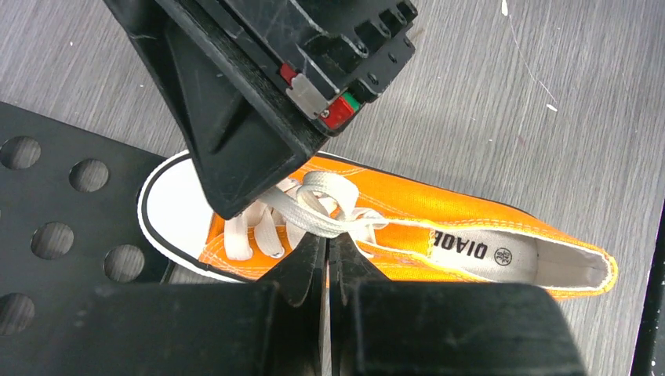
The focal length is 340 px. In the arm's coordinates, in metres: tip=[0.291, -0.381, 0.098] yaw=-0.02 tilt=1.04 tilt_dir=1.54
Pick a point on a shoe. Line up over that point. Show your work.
Shoe: at (321, 204)
Where the gripper would land: (325, 235)
Offset right in the picture: about -0.001 m
Offset up in the picture: about 0.010 m
Picture right, in the arm's axes = (cos(yaw), sin(yaw)) = (cos(-0.02), sin(-0.02)) = (1.000, -0.020)
Picture up, in the arm's axes = (-sin(yaw), cos(yaw)) = (0.020, 1.000)
Move = offset right * picture right + offset up * picture up = -0.001 * (1.000, -0.020) + 0.010 * (0.020, 1.000) = (-0.001, 0.010) m
New position = tip + move = (0.291, -0.381) + (-0.001, 0.010) = (0.290, -0.371) m
Length of the move = sqrt((-0.001)^2 + 0.010^2) = 0.010 m
Already lined up (within 0.02 m)? 0.010 < 0.02, so yes
